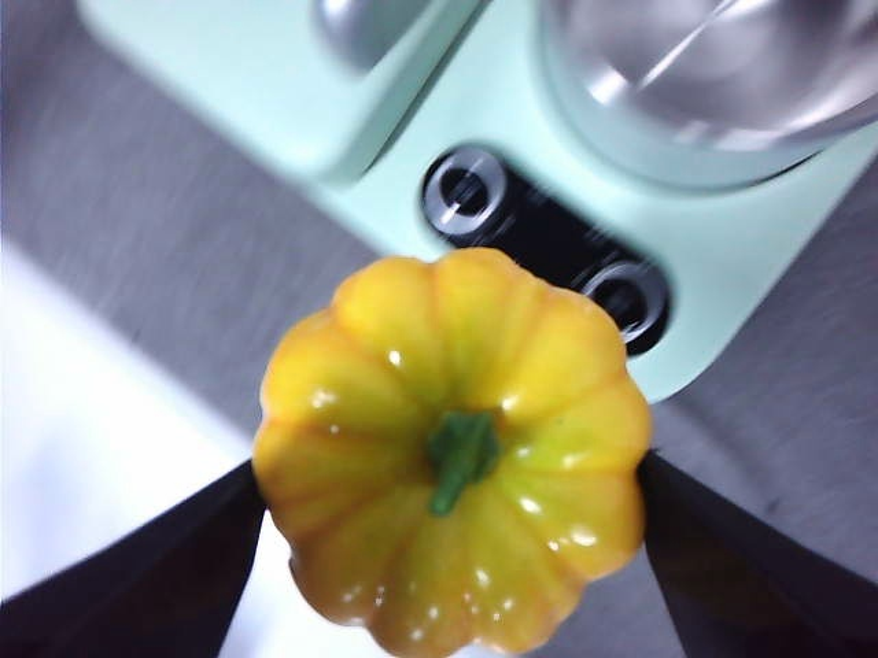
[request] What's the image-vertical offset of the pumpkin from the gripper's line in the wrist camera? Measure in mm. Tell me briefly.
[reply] A correction of 18 millimetres up.
